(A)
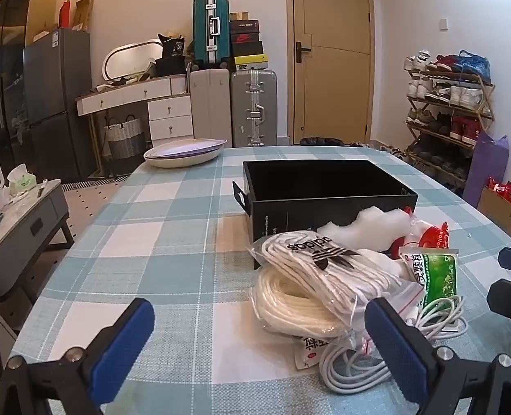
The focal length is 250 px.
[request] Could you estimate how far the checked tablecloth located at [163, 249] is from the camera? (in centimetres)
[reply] Around 27.8 cm.
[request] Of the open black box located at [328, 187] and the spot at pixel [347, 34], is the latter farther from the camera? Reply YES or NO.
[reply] YES.
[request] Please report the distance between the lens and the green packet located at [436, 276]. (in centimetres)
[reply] Around 17.4 cm.
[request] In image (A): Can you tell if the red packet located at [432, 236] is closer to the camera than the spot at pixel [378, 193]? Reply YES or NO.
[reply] YES.
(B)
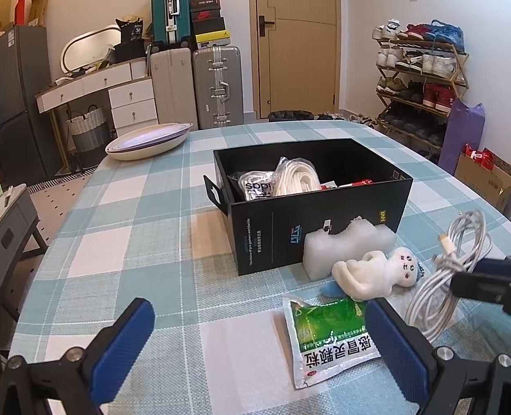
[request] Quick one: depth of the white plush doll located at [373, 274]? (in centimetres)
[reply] Around 16.9 cm.
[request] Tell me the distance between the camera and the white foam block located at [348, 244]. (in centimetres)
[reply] Around 20.4 cm.
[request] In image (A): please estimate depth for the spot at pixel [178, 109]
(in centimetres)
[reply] Around 179.9 cm.
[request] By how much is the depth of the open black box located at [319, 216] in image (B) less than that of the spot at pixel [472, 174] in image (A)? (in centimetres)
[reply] 79.9 cm.
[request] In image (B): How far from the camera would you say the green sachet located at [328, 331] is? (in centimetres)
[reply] Around 15.5 cm.
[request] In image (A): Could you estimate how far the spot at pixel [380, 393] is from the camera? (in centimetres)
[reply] Around 12.0 cm.
